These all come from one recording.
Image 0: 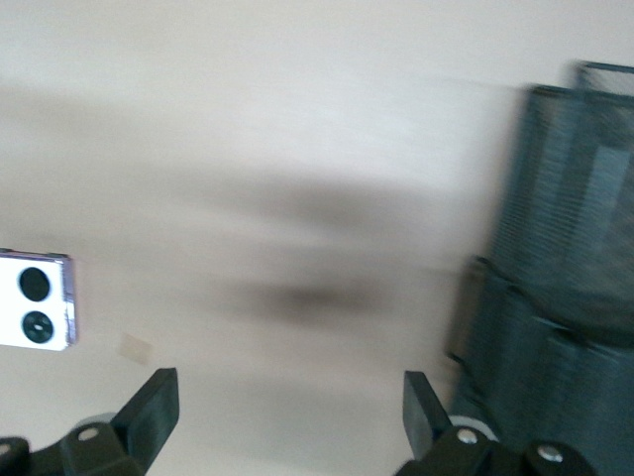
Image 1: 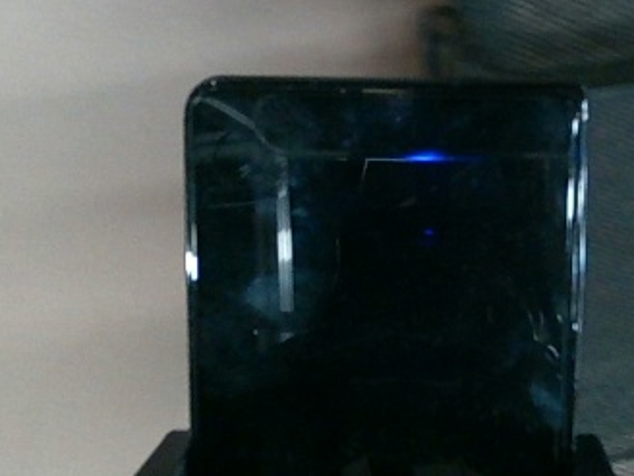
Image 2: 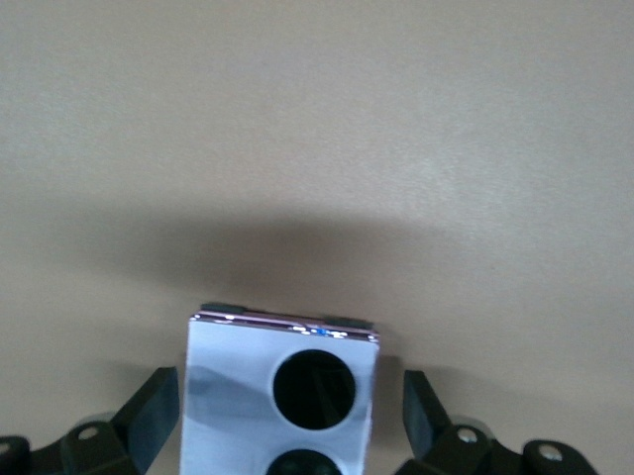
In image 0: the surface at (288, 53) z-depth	11.6 inches
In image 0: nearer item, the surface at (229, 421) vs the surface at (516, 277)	the surface at (516, 277)
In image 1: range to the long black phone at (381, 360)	5.4 inches
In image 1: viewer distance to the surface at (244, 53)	12.2 inches
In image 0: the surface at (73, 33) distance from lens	11.9 inches
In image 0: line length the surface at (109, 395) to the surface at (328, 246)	10.2 inches
